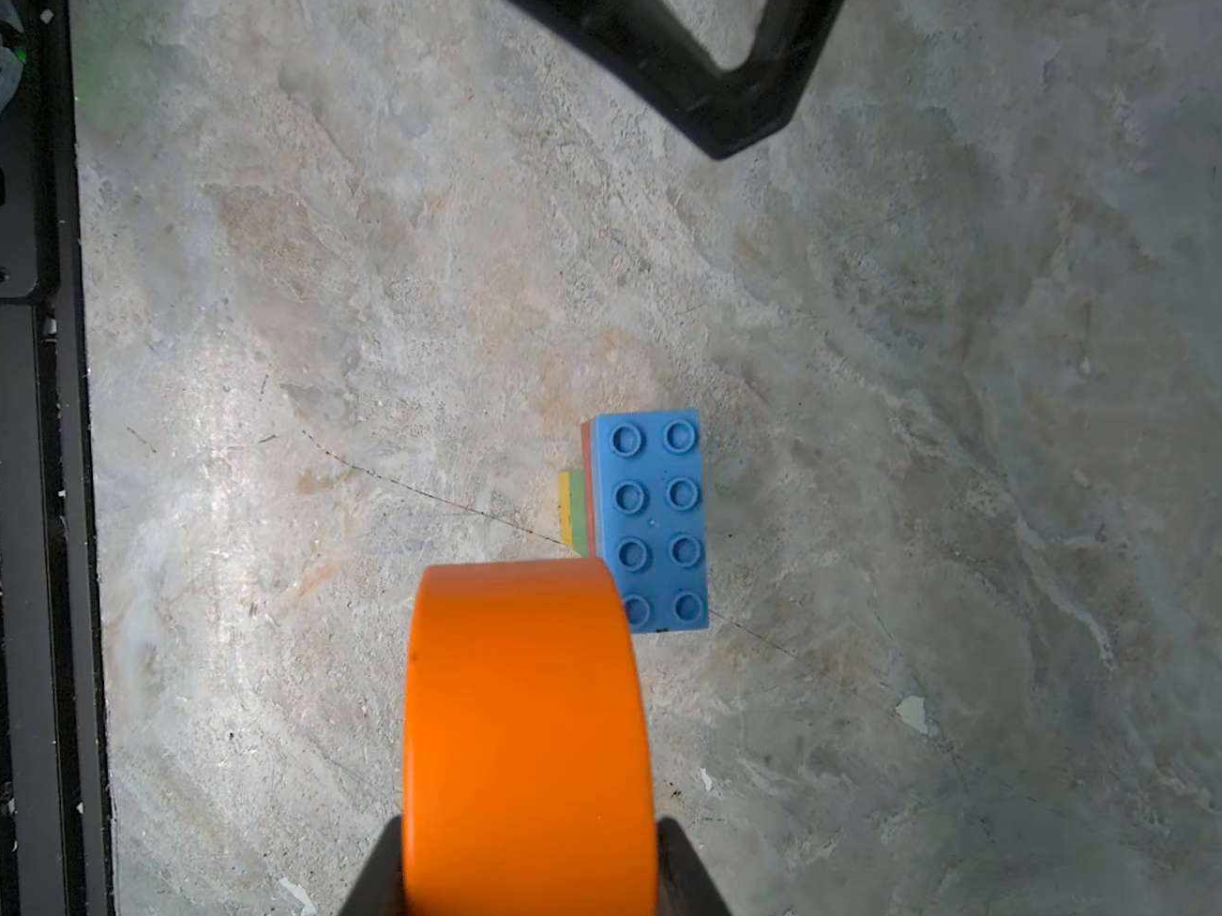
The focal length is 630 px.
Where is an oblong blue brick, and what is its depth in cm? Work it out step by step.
Location: (652, 518)
Opposite edges: (589, 526), (704, 519)
Apparent size = √((704 - 589)² + (526 - 519)²) = 115 px
True size ≈ 3.5 cm
Depth = focal length · true size / apparent size = 630 · 3.5 / 115 = 19.2 cm
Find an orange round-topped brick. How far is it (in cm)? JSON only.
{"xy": [520, 722], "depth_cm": 8.2}
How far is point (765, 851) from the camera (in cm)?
32.0
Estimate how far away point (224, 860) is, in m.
0.299
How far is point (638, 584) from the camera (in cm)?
19.3
